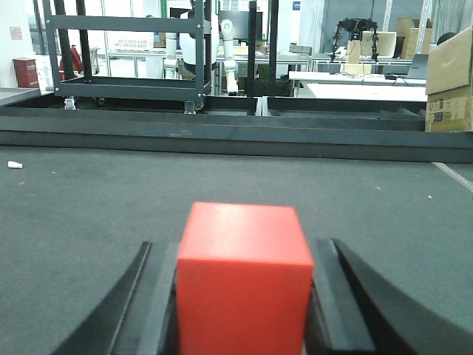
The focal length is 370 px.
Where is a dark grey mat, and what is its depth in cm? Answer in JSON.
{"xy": [111, 200], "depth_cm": 69.1}
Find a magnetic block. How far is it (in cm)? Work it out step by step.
Position in the image: (244, 278)
Endpoints: (176, 278), (312, 278)
Span in the image = 312 - 176 = 136 px
Real span ≈ 3.4 cm
Depth = focal length · real span / span in the image = 370 · 3.4 / 136 = 9.2 cm
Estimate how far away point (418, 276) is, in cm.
49.3
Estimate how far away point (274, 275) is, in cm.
8.9
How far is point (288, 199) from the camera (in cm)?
70.9
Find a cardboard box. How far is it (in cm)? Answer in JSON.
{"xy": [449, 82], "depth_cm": 95.0}
